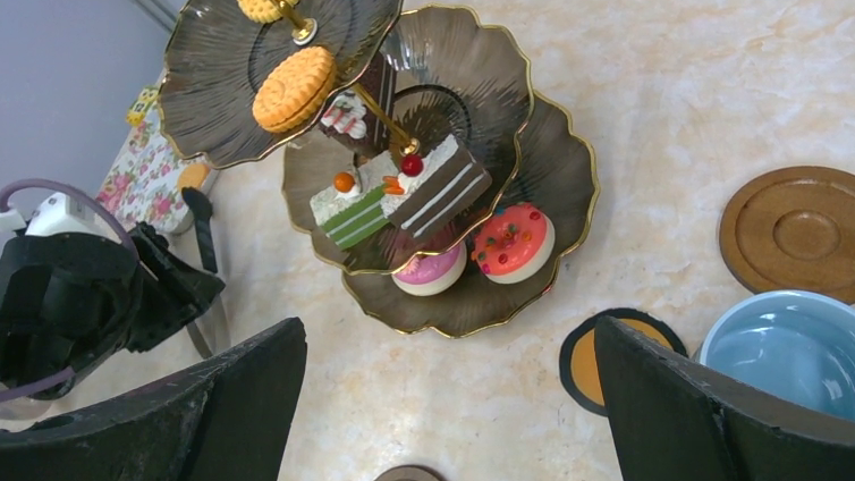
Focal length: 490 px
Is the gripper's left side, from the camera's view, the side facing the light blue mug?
No
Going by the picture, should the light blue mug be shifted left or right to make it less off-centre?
Left
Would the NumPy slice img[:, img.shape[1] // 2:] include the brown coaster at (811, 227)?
Yes
